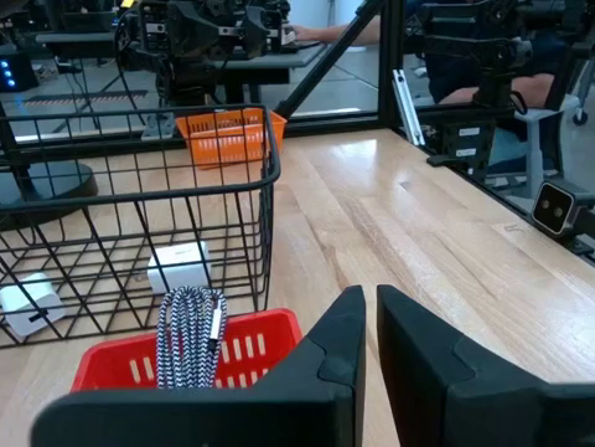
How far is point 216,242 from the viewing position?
0.423 meters

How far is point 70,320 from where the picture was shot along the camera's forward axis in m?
0.330

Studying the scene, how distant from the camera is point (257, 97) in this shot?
1268 mm

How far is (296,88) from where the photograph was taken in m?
0.732

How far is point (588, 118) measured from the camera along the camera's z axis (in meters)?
3.686

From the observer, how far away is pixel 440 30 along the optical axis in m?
0.831

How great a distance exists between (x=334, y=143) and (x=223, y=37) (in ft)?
0.802

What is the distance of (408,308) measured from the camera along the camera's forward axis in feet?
0.282

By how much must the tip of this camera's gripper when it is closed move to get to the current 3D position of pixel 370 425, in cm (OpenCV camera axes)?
(2.4, 9.8, 12.3)

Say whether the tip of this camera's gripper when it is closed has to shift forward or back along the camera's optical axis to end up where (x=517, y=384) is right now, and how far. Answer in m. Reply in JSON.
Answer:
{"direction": "back", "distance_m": 0.055}

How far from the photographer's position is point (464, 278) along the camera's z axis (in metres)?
0.345

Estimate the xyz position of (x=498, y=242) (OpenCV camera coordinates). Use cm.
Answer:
(20.5, 1.9, 39.2)

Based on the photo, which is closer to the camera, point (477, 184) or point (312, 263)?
point (312, 263)

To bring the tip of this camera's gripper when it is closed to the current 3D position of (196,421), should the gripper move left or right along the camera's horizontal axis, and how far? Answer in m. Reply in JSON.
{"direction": "left", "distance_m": 0.028}

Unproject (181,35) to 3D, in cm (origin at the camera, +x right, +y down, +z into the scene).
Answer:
(-14.4, -23.6, 51.7)

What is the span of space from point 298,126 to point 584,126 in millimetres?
3961

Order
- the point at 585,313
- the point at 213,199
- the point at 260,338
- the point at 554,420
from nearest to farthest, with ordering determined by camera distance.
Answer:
the point at 554,420 < the point at 260,338 < the point at 585,313 < the point at 213,199

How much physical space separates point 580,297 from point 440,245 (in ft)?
0.420

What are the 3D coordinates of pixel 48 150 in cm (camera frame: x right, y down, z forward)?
(-39.5, -11.6, 67.2)

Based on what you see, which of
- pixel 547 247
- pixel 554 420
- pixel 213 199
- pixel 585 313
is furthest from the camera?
pixel 213 199

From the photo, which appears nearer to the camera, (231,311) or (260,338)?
(260,338)

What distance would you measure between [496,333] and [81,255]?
0.388 metres

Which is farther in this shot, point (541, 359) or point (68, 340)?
point (68, 340)

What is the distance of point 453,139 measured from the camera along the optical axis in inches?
31.68

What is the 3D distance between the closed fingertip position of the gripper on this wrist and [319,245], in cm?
29.7

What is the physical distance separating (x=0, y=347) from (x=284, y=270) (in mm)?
220

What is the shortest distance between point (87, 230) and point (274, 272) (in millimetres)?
232
